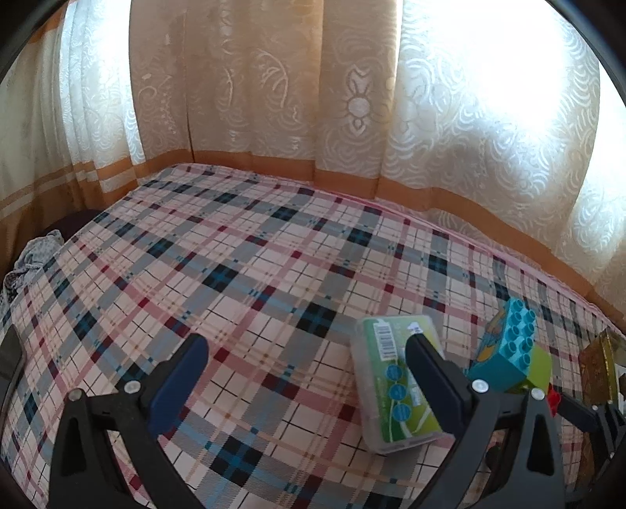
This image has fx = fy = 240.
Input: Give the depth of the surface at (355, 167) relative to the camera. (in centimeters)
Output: Around 26.6 cm.
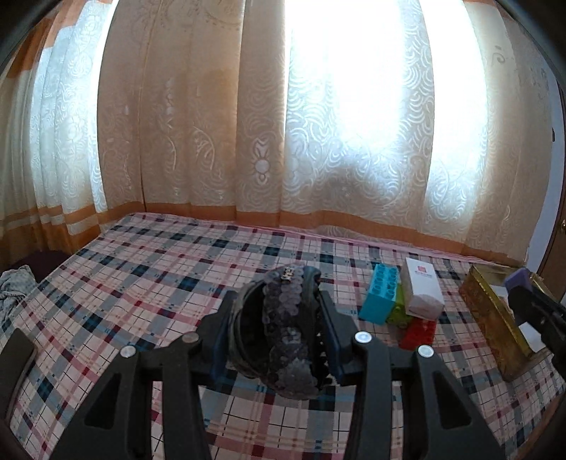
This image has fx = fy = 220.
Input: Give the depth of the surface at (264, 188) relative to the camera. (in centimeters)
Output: Around 37.1 cm.
